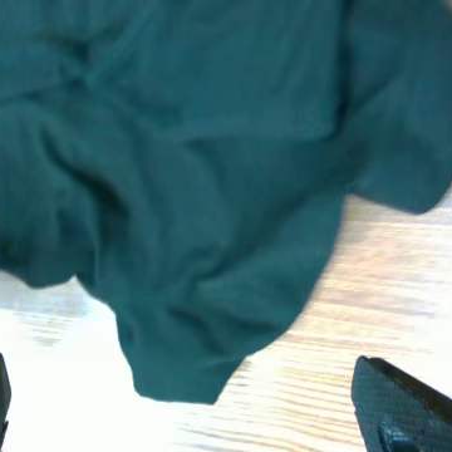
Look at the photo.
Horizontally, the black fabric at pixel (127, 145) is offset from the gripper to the left.
